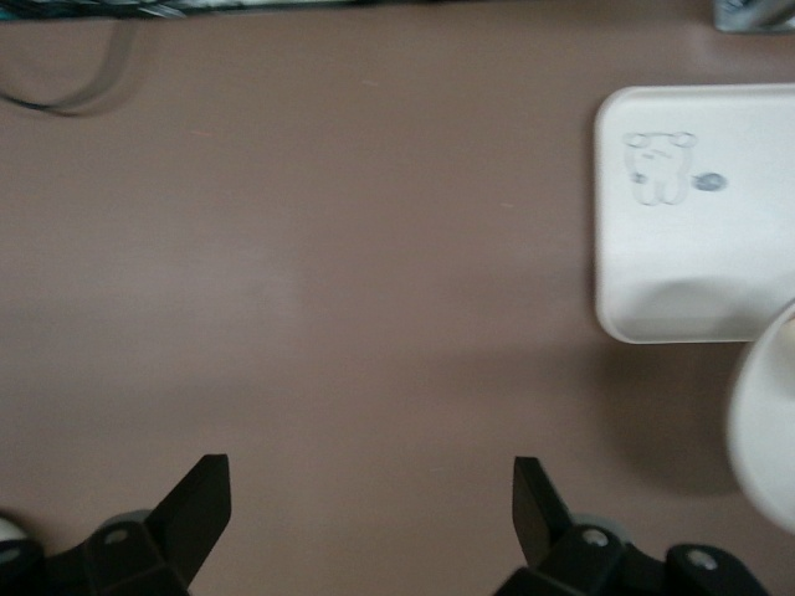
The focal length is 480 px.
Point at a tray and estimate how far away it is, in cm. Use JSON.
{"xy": [696, 248], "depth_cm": 42.2}
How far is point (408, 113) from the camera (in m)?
0.42
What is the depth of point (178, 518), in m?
0.12
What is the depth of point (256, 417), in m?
0.43
